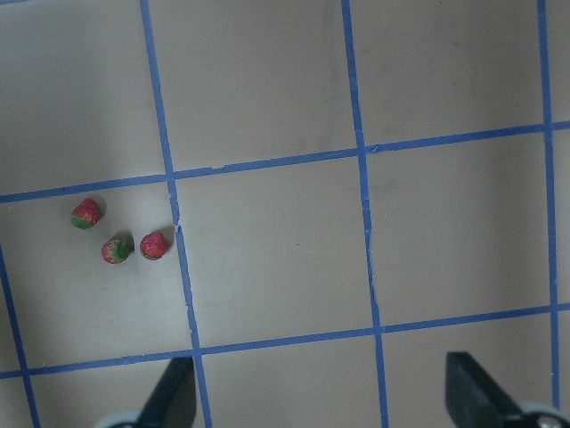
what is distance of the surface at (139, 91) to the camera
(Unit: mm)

About 508 mm from the camera.

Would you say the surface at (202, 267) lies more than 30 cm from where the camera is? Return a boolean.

true

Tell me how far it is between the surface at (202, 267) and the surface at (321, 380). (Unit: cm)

It's about 22 cm.

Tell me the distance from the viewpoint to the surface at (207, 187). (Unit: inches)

Close to 21 in.

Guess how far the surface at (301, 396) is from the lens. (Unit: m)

The depth is 0.56 m.

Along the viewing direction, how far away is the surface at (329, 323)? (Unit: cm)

The surface at (329, 323) sits about 55 cm away.

